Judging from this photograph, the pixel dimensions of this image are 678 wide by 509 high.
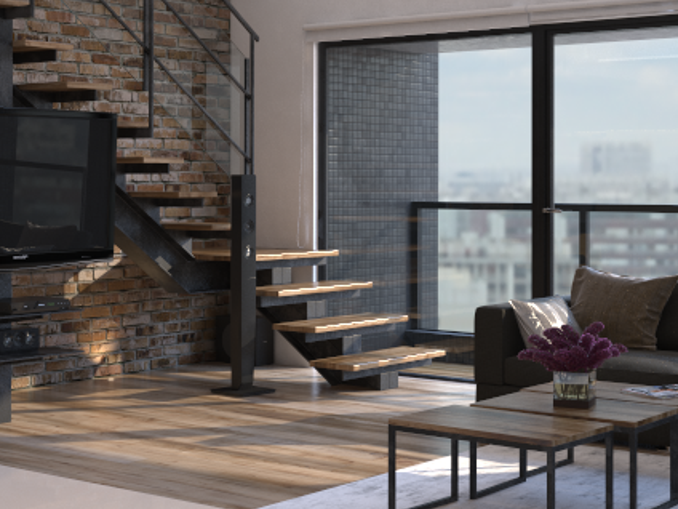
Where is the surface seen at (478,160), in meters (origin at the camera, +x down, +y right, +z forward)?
(-0.54, 0.81, 8.20)

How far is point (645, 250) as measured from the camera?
25.0ft

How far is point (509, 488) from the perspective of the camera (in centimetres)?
545

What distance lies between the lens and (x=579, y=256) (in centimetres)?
785

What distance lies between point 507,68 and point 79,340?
9.67ft

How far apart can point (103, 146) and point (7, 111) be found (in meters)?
0.64

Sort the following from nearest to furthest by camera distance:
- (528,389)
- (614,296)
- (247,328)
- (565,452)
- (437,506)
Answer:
(437,506) < (528,389) < (565,452) < (614,296) < (247,328)

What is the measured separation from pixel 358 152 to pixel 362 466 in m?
3.22

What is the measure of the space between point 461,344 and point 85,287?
87.7 inches

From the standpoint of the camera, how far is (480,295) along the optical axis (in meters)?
8.24

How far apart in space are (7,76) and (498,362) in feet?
8.93

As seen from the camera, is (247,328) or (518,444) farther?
(247,328)

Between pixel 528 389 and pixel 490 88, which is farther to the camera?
pixel 490 88

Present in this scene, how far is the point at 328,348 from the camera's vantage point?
8.27 m

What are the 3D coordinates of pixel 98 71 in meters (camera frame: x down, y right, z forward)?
(-1.09, -1.43, 8.35)

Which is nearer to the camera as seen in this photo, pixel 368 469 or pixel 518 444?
pixel 518 444

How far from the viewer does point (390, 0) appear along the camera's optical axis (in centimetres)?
845

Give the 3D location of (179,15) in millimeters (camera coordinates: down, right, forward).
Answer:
(-1277, -850, 7509)

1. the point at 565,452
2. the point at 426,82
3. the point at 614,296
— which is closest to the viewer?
the point at 565,452

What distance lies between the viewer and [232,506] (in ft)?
16.9

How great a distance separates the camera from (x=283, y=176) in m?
9.03

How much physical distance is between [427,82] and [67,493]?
6476 millimetres

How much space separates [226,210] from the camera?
929 cm
